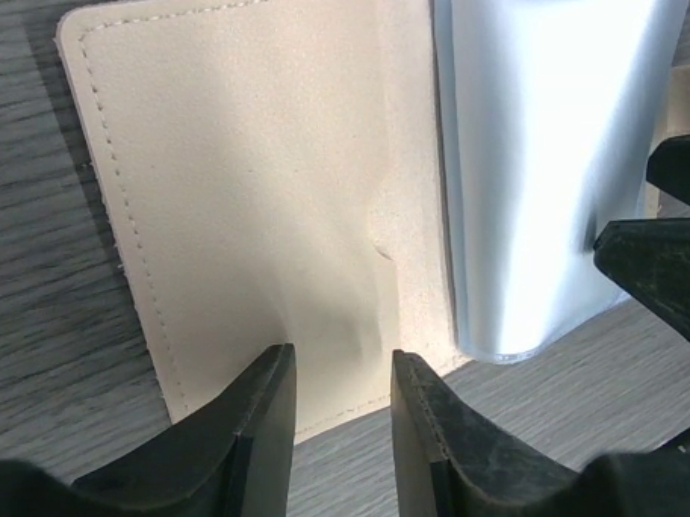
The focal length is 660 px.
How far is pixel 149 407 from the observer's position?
14.0 centimetres

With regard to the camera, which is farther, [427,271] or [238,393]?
[427,271]

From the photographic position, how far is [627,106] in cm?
16.3

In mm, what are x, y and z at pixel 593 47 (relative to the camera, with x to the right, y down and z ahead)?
(57, -48, 151)

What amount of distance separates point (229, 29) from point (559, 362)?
0.482ft

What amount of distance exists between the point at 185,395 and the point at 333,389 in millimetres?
38

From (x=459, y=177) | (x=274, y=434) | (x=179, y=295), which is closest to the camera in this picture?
(x=274, y=434)

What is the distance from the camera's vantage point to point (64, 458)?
0.437ft

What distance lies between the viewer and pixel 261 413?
0.331 feet

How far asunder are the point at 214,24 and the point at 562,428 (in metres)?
0.17

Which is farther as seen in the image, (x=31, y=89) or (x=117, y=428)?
(x=117, y=428)

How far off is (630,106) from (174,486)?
0.14 meters

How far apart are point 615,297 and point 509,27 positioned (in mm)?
93

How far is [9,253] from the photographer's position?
0.12 m

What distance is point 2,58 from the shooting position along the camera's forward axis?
10.8 cm

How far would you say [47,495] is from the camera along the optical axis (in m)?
0.04

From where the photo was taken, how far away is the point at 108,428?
0.14 meters

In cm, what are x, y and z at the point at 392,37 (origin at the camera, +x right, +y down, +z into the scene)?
(1.0, -4.7, 14.1)

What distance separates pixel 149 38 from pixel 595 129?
10.4 centimetres

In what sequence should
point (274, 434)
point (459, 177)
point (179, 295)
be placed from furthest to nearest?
point (459, 177), point (179, 295), point (274, 434)

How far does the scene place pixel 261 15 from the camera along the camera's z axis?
4.94 inches

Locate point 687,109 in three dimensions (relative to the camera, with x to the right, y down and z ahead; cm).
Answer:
(10.3, -4.5, 19.6)

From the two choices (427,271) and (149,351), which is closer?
(149,351)
